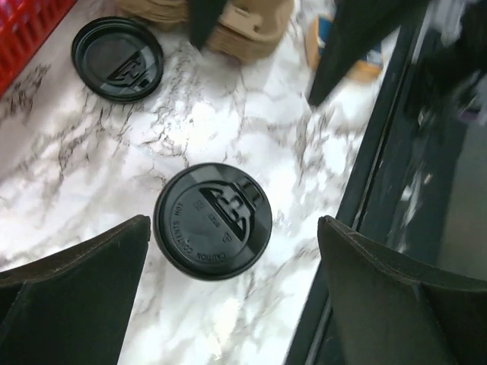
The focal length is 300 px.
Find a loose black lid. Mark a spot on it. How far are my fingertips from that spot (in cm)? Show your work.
Where the fingertips would meet: pixel (232, 223), depth ~ 14.9 cm
Loose black lid: pixel (117, 58), depth ~ 32.8 cm
Forward = object depth - fingertip depth = 32.8 - 14.9 = 17.9 cm
Right of the fingertips ~ -13.6 cm
Down from the fingertips ~ -16.0 cm
Straight-line distance = sqrt(forward**2 + right**2 + down**2) = sqrt(17.9**2 + (-13.6)**2 + (-16.0)**2) = 27.6 cm
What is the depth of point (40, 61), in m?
0.33
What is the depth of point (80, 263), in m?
0.09
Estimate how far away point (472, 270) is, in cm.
41.3
